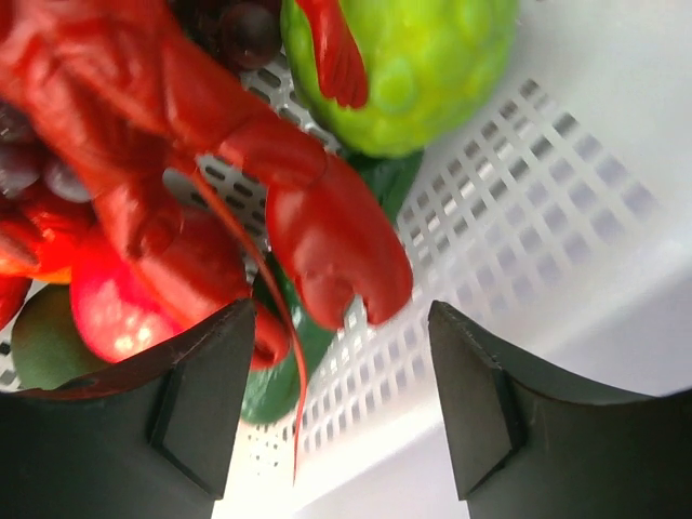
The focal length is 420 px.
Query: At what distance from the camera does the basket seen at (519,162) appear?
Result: Depth: 16 cm.
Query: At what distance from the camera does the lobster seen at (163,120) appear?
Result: Depth: 10 cm.
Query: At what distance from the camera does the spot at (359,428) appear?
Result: Depth: 19 cm.
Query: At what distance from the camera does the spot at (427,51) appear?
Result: Depth: 12 cm.
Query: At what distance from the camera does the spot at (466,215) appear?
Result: Depth: 17 cm.
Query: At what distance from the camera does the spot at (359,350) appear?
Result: Depth: 20 cm.
